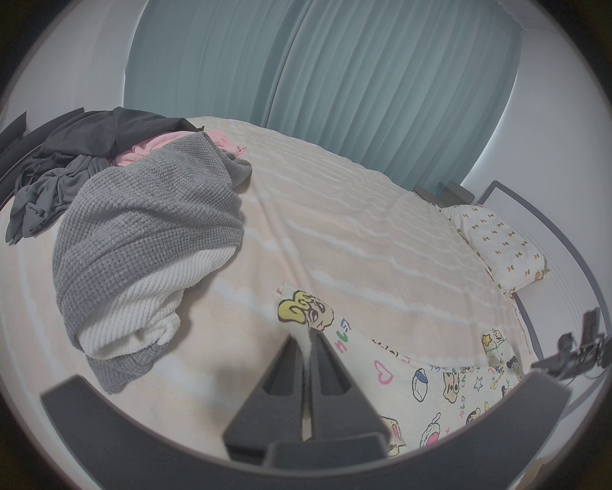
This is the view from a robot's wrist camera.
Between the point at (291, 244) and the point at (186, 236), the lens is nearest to the point at (186, 236).
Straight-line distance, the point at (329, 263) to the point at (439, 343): 186 millimetres.
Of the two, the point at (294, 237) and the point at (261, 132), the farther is the point at (261, 132).
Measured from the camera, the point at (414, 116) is 857 millimetres away.
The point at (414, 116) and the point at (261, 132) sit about 1078 millimetres from each other.
